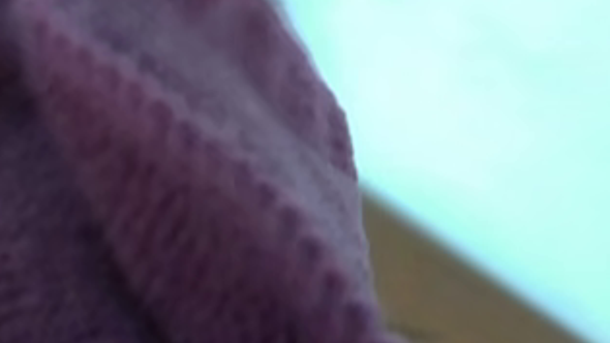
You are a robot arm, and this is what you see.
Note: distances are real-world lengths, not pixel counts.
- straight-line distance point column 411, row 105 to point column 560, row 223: 16 cm.
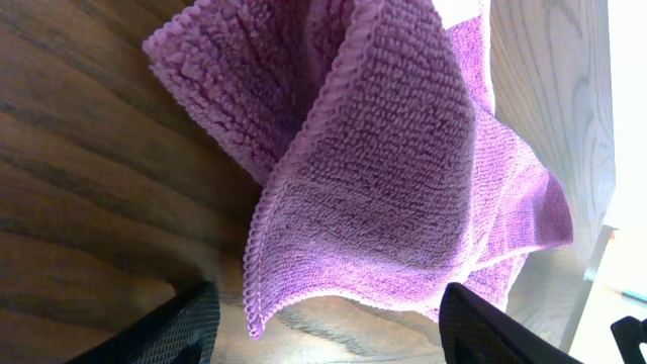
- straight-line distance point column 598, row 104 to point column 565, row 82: 17 cm.
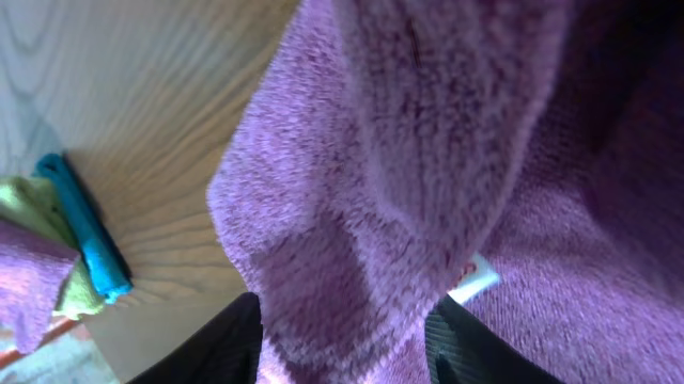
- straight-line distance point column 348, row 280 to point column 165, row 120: 14 cm.
